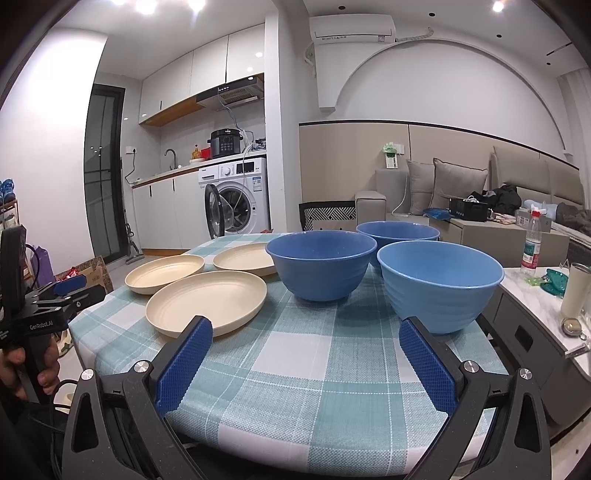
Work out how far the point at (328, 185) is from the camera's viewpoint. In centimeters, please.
206.5 cm
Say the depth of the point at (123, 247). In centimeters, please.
201.0 cm
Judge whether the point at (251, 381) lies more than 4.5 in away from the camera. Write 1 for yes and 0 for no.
1
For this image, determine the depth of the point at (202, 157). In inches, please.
85.2 in
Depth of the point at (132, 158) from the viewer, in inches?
76.8 in
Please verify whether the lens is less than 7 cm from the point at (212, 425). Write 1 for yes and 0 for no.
0
